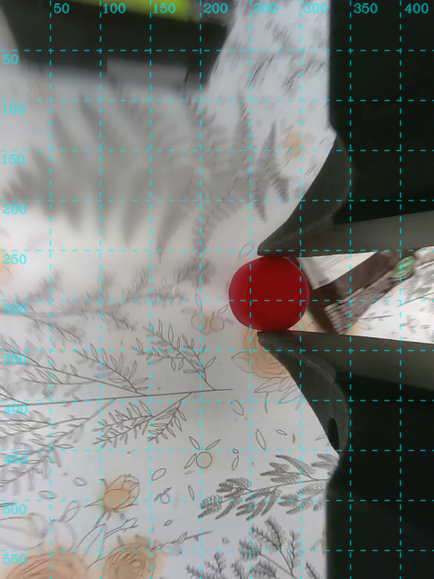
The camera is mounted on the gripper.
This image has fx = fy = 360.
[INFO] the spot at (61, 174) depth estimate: 18 cm
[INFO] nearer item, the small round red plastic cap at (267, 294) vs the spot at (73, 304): The small round red plastic cap at (267, 294)
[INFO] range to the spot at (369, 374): 7 cm
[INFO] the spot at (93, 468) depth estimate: 18 cm
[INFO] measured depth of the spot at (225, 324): 20 cm
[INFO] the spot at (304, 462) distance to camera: 22 cm
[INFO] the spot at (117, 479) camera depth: 18 cm
